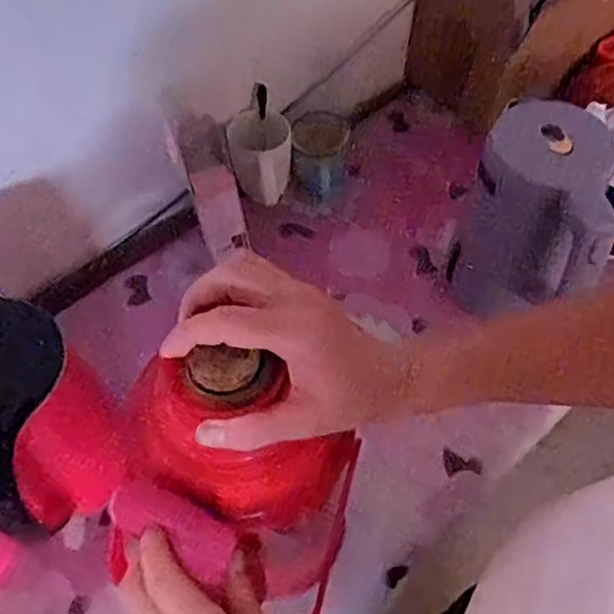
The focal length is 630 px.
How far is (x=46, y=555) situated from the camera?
643mm

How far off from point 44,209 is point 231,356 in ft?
1.756

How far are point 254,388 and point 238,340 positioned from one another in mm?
29

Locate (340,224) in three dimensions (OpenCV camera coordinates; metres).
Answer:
(0.048, -0.119, 0.908)

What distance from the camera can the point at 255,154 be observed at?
84.9 centimetres

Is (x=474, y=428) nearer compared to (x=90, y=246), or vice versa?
(x=474, y=428)

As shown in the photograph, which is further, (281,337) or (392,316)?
(392,316)

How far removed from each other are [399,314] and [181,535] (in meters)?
0.513

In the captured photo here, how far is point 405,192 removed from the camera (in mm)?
922

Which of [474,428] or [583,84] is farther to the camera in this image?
[583,84]

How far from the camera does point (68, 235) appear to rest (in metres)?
0.804

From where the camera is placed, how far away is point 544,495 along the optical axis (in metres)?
0.684

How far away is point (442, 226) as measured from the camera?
927 mm

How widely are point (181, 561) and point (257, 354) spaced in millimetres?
134

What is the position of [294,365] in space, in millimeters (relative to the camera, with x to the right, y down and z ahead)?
(-7, 33, 359)

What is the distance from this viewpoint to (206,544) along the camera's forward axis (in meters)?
0.390

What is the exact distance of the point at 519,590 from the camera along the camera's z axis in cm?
34.6

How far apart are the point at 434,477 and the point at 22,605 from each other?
44.3cm

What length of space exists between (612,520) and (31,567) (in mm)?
571

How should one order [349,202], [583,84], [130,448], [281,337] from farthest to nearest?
[583,84] > [349,202] > [130,448] > [281,337]

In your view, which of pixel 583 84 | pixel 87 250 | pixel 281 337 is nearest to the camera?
pixel 281 337

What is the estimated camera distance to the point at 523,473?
2.268 ft

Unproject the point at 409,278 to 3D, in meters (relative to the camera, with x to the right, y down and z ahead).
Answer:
(0.146, -0.040, 0.902)
